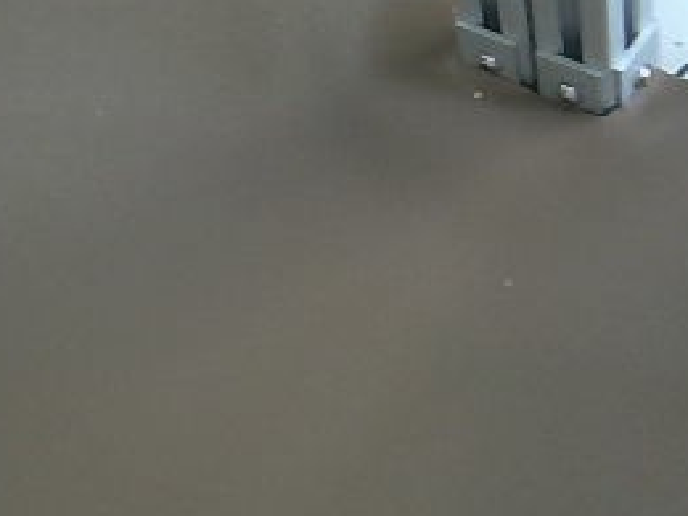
The range from the camera to the spot at [501, 223] is 44.6cm.
Comparing the spot at [464, 512] with the spot at [517, 70], the nearer to the camera is the spot at [464, 512].
In the depth comparison of the spot at [107, 321] and the spot at [657, 504], the closer one is the spot at [657, 504].
The spot at [186, 440] lies at roughly 42.3cm from the camera.
In this image, the depth of the spot at [107, 477] is roughly 42.2cm.
distance from the spot at [657, 504] to the spot at [186, 440] is roughly 15.3cm
